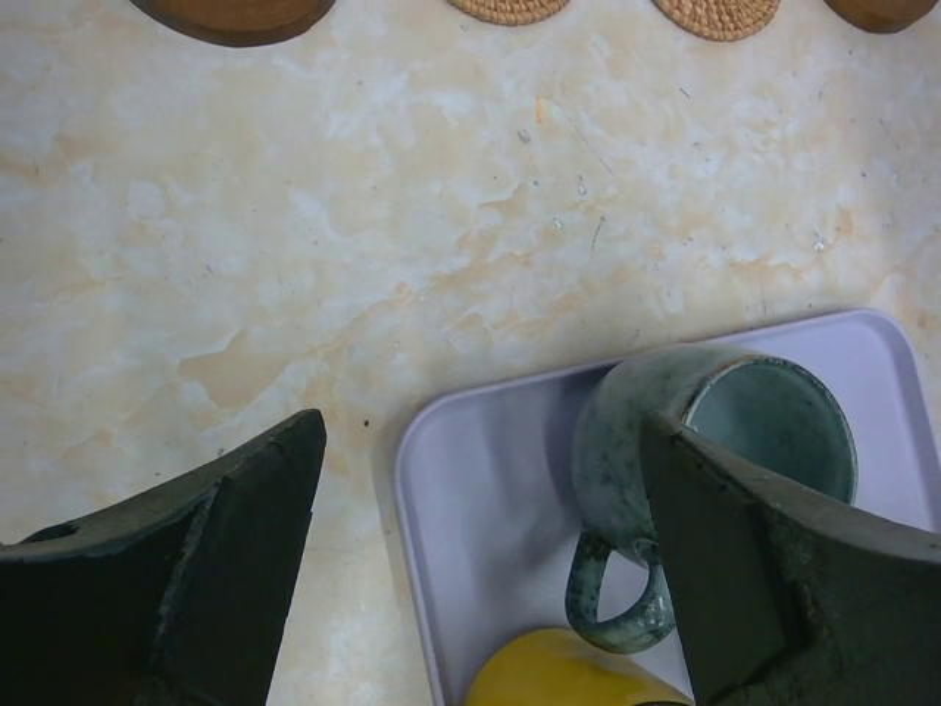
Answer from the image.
Operator: If the image were rotated a full 360 degrees, which side would the woven coaster at pixel (724, 21) be on, left or right?
Robot: right
Operator: Which side of the image, left or right, is farther from the woven coaster at pixel (724, 21)?
Robot: left
